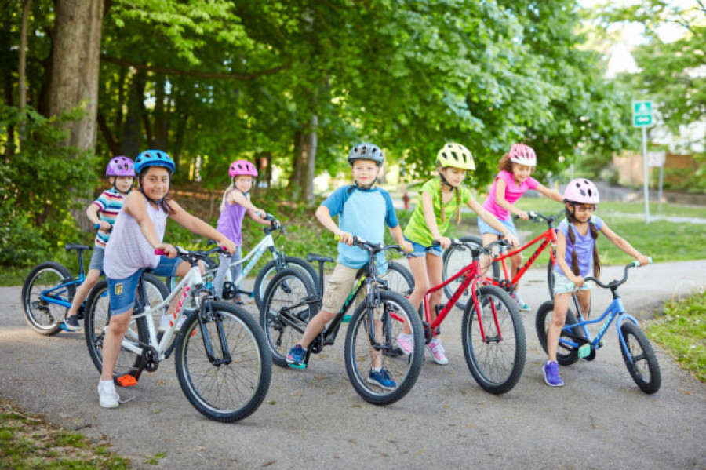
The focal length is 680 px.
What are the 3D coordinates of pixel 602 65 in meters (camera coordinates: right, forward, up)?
(8.04, 21.89, 5.45)

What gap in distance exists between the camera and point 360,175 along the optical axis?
5.10 meters

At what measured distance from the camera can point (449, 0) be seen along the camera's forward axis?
13.5m

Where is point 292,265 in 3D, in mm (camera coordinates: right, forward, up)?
(-593, 6727, -303)

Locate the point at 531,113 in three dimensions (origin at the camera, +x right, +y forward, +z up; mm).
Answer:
(4005, 15266, 2729)

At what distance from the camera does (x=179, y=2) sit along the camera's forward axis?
13.8 m

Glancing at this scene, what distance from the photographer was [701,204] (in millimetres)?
34562

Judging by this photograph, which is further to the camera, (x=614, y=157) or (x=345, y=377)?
(x=614, y=157)

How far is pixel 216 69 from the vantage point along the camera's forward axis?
17.9m

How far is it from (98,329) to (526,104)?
11.7 m

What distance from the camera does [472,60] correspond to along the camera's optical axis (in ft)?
46.4

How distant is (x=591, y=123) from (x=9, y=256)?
15.4m

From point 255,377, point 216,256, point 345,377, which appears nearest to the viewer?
point 255,377

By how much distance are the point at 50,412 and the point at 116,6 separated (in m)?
9.43

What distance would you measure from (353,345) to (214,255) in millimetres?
3566

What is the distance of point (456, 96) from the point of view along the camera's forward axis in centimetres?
1391

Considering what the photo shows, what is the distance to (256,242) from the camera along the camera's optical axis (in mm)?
14703

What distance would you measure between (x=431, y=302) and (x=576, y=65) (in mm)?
15825

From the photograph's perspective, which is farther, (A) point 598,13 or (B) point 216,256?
(A) point 598,13

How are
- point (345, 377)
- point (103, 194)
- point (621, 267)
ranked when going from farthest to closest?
point (621, 267) > point (103, 194) > point (345, 377)

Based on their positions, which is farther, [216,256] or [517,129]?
[517,129]

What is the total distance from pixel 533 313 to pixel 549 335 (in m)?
2.57

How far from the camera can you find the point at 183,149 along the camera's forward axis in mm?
25812
